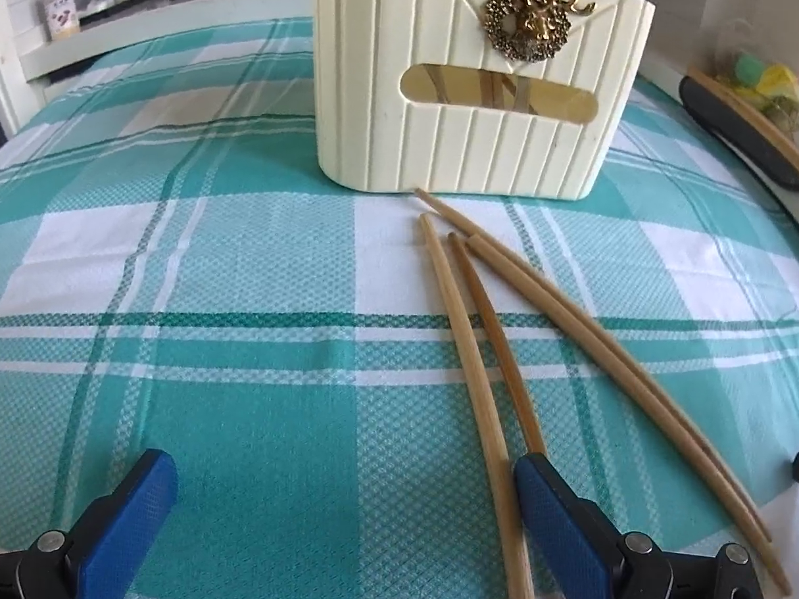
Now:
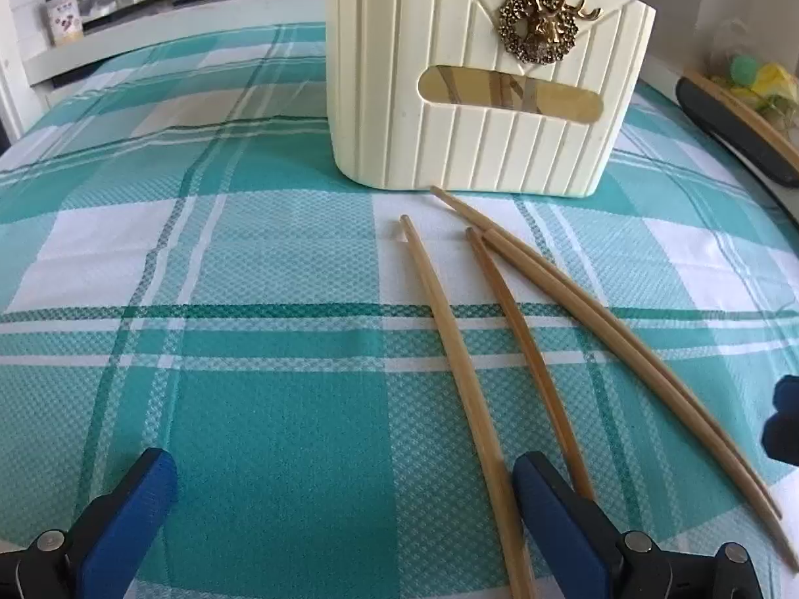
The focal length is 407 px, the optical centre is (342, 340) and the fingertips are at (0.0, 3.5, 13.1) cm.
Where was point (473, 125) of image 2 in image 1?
[459, 126]
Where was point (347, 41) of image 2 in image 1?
[327, 38]
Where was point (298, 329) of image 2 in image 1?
[269, 340]
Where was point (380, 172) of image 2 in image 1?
[362, 174]
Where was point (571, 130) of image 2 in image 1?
[564, 130]
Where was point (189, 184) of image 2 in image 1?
[171, 186]
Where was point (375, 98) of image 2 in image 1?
[355, 97]
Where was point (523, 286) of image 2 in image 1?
[507, 295]
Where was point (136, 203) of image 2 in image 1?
[118, 206]
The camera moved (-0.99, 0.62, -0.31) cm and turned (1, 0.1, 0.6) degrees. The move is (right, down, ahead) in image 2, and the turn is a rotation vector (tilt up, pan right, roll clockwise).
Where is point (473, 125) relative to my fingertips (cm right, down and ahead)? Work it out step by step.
Same point in image 1: (459, 126)
Lens distortion: too large to triangulate
Depth ≈ 16.1 cm
Right of the camera ≈ 6.0 cm
Down from the camera ≈ -9.9 cm
Offset = (right, down, depth) - fingertips = (6.0, -9.9, 16.1) - (0.0, 3.5, 13.1) = (6.0, -13.4, 3.0) cm
Would closing now pinch that exact spot? no
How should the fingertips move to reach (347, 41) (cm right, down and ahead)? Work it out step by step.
Same point in image 1: (327, 38)
Lens distortion: too large to triangulate
Depth ≈ 13.9 cm
Right of the camera ≈ 0.2 cm
Down from the camera ≈ -12.8 cm
Offset = (right, down, depth) - fingertips = (0.2, -12.8, 13.9) - (0.0, 3.5, 13.1) = (0.2, -16.3, 0.8) cm
Would closing now pinch that exact spot? no
